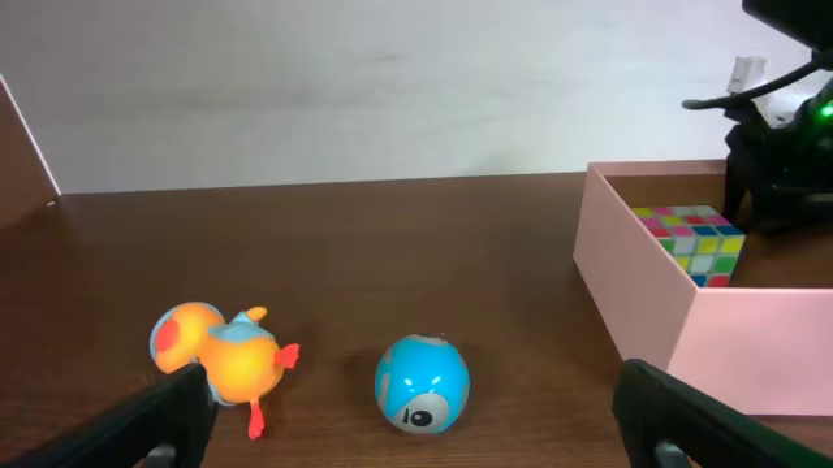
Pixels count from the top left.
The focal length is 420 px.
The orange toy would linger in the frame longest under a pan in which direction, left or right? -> Left
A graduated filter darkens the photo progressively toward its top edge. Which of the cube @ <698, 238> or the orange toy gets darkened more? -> The cube
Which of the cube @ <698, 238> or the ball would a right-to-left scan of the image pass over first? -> The cube
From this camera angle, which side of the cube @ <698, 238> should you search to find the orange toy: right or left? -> Left
